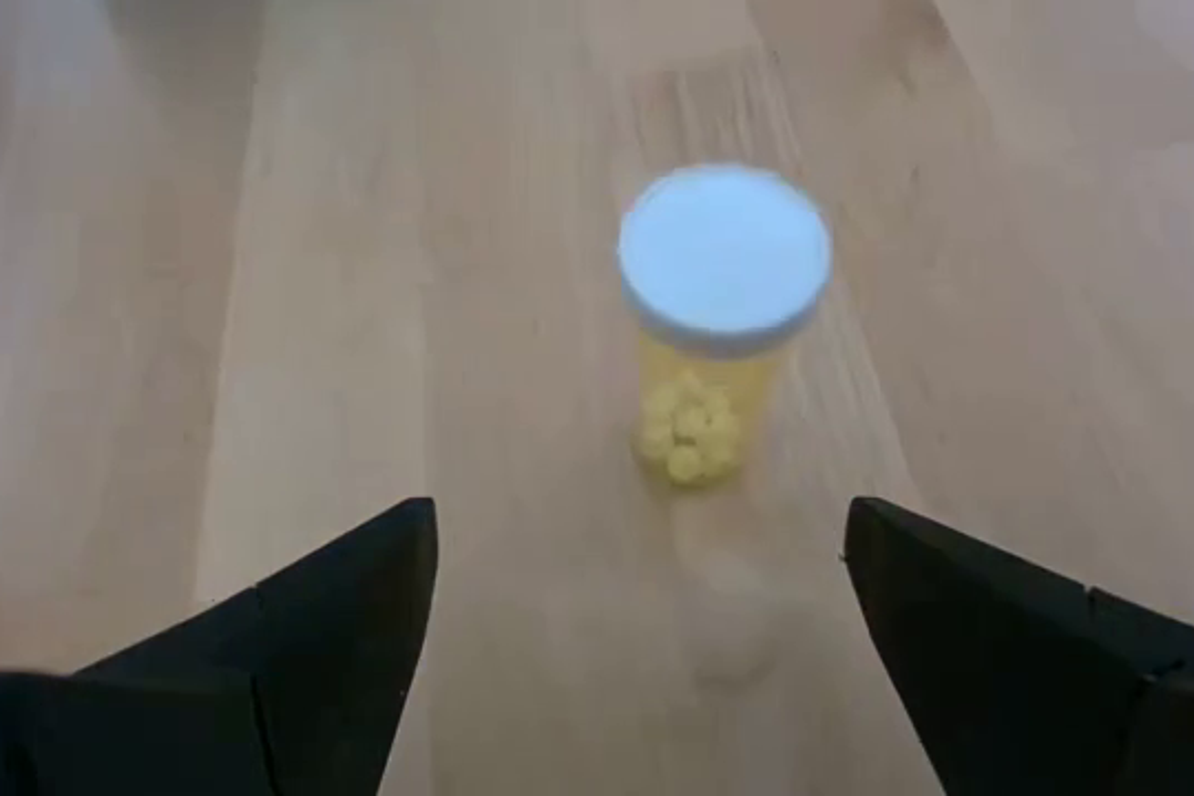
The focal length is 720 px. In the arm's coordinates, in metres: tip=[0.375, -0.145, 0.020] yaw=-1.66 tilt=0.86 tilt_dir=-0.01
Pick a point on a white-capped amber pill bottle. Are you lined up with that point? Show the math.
White-capped amber pill bottle: pixel (724, 242)
Going straight down, the gripper lands at: (643, 571)
Error right in the picture ≈ 0.012 m
Error up in the picture ≈ 0.024 m
Picture right, in the arm's axes = (cos(yaw), sin(yaw)) = (cos(-1.66), sin(-1.66)) = (-0.089, -0.996)
Picture up, in the arm's axes = (-sin(yaw), cos(yaw)) = (0.996, -0.089)
Move = error right × picture right + error up × picture up = 0.012 × (-0.089, -0.996) + 0.024 × (0.996, -0.089) = (0.023, -0.014) m
New position = tip + move = (0.375, -0.145) + (0.023, -0.014) = (0.398, -0.159) m
Length of the move = √(0.023² + (-0.014)²) = 0.027 m
Lined up (within 0.02 m)? 0.027 ≥ 0.02, so no
